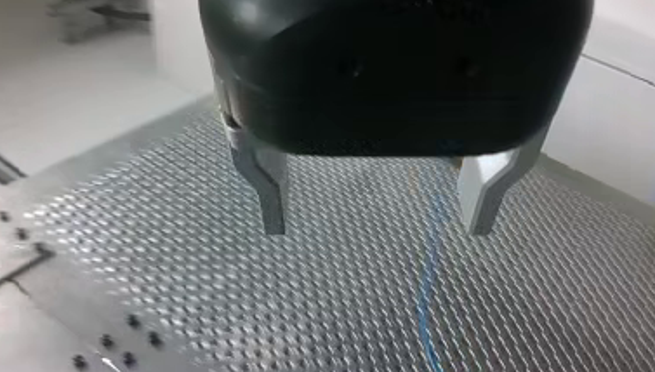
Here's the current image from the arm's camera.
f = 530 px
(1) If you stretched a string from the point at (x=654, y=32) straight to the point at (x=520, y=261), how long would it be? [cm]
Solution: 65.3 cm
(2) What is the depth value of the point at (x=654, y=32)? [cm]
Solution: 103.4 cm
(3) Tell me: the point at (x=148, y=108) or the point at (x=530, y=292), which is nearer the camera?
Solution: the point at (x=530, y=292)
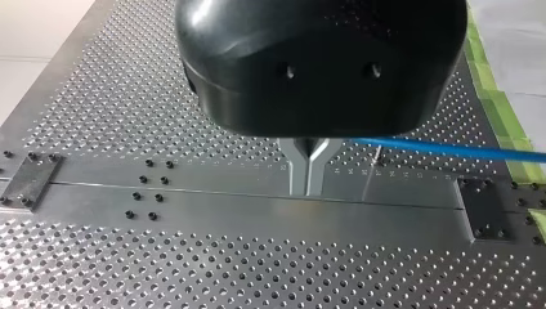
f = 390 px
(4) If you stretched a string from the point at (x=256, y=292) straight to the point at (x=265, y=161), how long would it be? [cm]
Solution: 20.1 cm
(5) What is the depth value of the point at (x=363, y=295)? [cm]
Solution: 45.4 cm
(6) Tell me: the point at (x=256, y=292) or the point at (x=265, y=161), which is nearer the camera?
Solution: the point at (x=256, y=292)
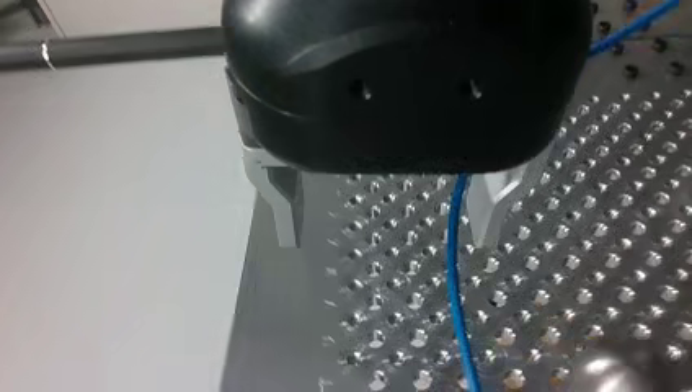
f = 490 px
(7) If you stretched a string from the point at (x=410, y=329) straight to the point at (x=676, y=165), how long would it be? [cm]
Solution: 18.9 cm
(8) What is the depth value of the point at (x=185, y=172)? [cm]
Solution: 35.2 cm
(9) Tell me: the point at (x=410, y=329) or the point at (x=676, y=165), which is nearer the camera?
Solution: the point at (x=410, y=329)
